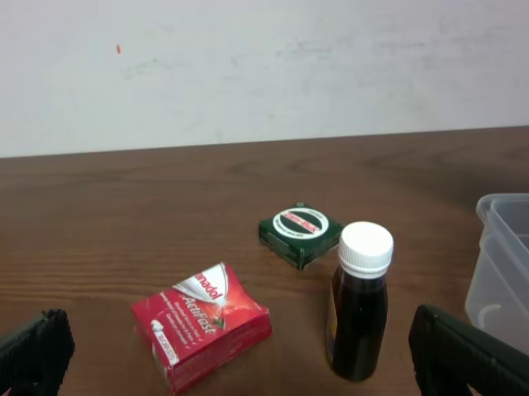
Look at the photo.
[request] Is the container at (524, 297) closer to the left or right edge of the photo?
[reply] right
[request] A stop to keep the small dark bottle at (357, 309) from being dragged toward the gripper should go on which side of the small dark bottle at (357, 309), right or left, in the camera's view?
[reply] left
